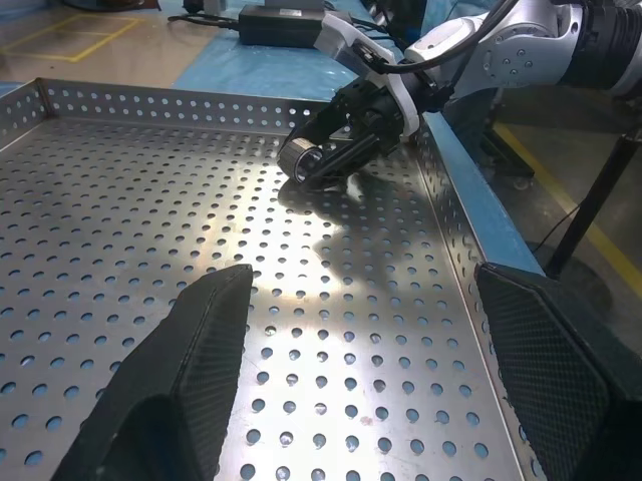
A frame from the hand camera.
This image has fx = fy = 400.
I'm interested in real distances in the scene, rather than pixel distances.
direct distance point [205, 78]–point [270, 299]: 40.4 centimeters
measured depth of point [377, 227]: 29.2 centimeters
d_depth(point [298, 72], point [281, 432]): 39.3 centimeters
